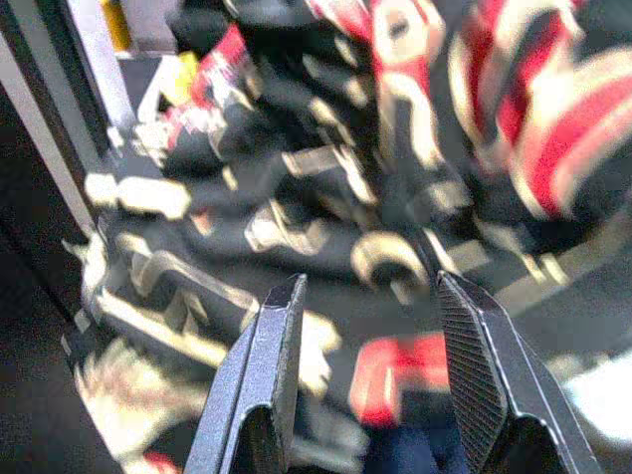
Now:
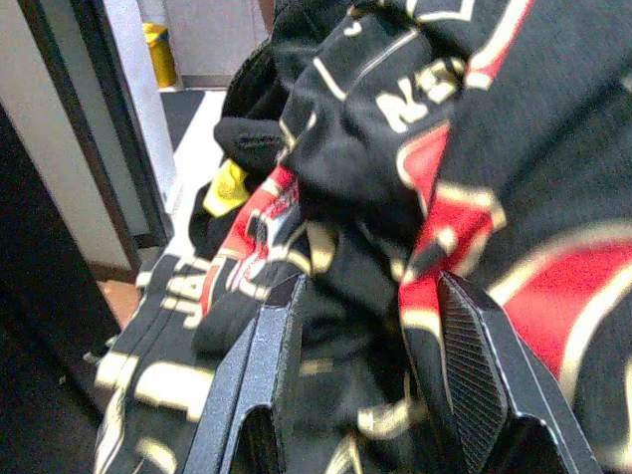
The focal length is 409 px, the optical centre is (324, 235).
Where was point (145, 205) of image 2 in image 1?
hidden
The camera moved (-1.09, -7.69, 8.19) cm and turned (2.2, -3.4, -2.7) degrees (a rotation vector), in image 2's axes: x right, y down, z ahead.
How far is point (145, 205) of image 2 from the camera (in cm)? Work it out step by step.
Match in image 1: hidden, so can't triangulate
Depth by eye ≈ 106.6 cm
